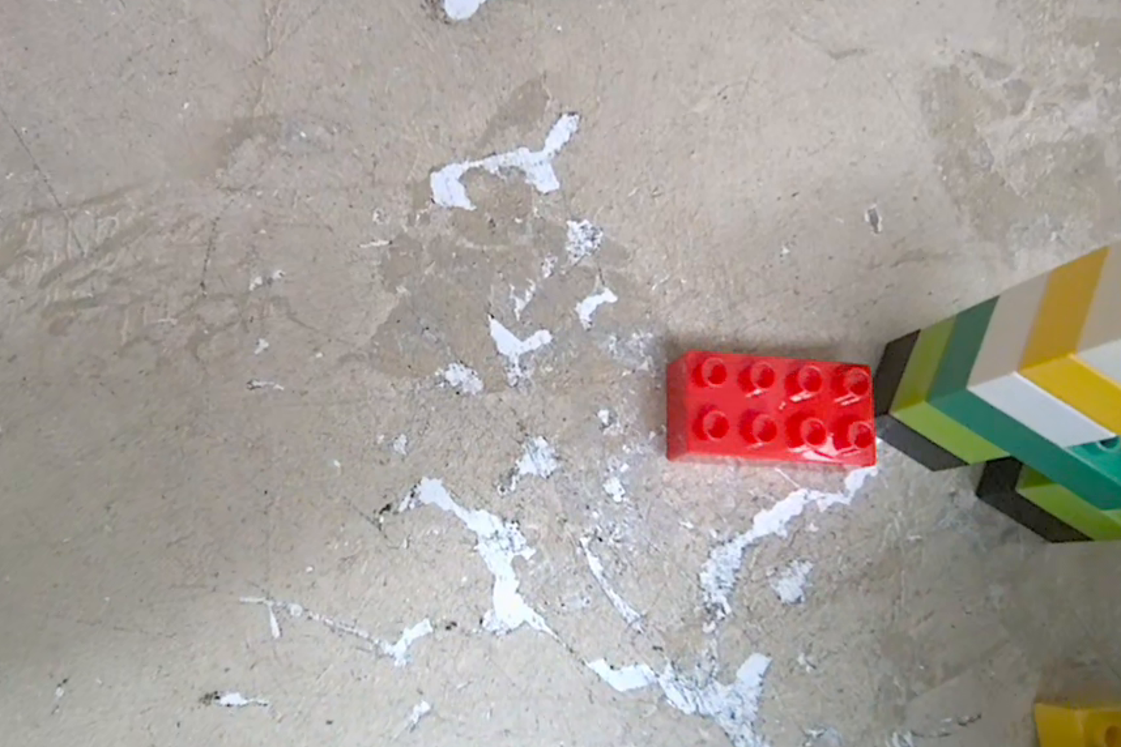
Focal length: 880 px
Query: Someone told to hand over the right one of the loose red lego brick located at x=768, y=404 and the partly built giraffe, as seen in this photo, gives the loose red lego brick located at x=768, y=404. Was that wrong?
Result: yes
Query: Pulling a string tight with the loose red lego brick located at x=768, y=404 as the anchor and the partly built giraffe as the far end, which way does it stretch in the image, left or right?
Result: right
